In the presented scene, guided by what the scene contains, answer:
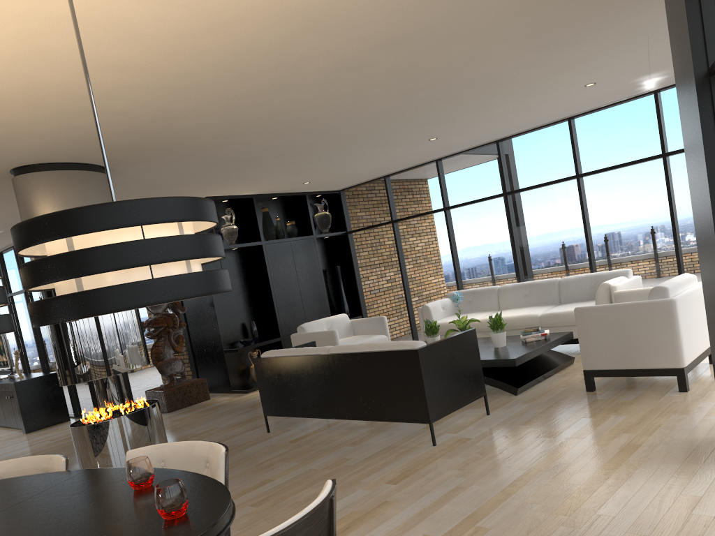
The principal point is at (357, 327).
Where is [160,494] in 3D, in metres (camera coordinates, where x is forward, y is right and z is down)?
(1.85, -0.59, 0.50)

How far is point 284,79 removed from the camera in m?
4.11

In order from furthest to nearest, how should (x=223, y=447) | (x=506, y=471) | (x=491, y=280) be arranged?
(x=491, y=280) → (x=506, y=471) → (x=223, y=447)

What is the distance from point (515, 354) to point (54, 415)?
6.70 m

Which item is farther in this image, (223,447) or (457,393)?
(457,393)

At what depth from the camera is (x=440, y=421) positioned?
17.4 feet

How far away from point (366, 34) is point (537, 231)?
5.02 metres

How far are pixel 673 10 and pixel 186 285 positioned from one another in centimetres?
319

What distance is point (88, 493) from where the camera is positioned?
2.33 metres

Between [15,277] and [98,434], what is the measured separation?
5933 mm

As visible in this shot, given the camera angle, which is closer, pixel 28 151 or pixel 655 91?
pixel 28 151

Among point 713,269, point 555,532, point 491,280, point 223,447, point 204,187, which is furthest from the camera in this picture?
point 491,280

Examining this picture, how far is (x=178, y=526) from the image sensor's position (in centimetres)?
181

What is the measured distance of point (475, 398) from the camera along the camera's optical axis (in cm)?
508

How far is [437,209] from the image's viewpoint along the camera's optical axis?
8.99 metres

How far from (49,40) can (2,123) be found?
1.31 meters

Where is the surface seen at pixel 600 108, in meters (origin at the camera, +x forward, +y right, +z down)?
(7.16, 2.83, -2.54)

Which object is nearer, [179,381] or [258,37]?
[258,37]

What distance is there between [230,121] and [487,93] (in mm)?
2315

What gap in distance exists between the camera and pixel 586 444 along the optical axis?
408 cm

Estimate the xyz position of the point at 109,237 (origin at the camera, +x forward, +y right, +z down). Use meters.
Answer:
(1.54, -0.62, -0.22)

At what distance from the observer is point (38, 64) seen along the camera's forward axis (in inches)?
124

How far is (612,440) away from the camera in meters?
4.07
